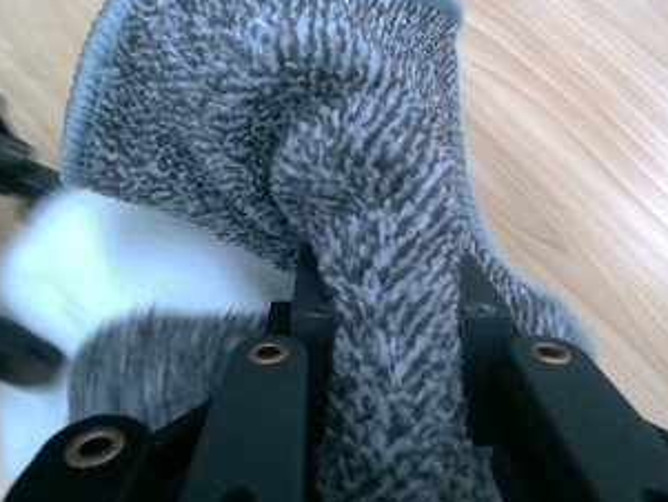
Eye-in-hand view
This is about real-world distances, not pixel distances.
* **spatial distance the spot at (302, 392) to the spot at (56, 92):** 26.8 centimetres
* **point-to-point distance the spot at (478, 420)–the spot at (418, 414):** 1.2 centimetres
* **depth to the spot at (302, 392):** 6.3 centimetres
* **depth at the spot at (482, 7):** 28.1 centimetres
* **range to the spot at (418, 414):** 7.1 centimetres
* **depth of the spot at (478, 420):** 7.5 centimetres
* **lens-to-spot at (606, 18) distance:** 27.8 centimetres
